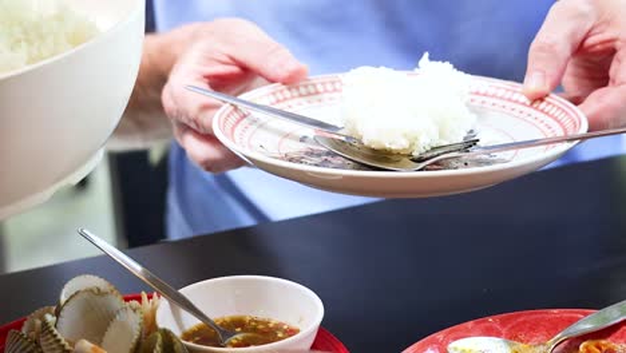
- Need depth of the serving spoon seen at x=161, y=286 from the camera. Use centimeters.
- ~84.1cm
